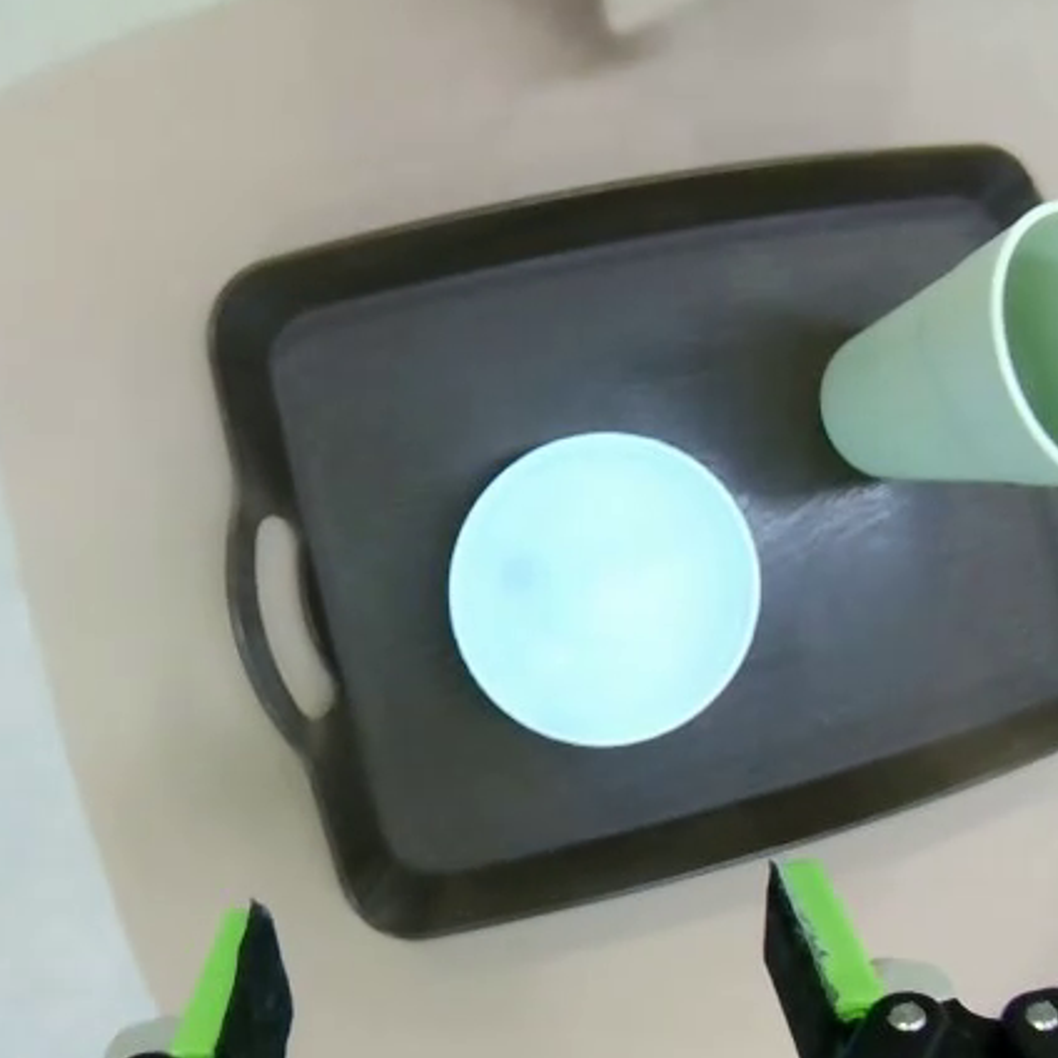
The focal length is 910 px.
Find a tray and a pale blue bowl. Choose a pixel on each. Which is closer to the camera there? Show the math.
Tray: at (941, 632), depth ≈ 40.9 cm
Pale blue bowl: at (605, 585), depth ≈ 35.5 cm
Compare the depths: 35.5 < 40.9
Closer to the camera: pale blue bowl
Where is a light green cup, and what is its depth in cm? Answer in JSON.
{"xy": [941, 390], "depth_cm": 26.6}
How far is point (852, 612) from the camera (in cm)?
40.1
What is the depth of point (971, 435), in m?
0.262
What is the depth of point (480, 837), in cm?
38.5
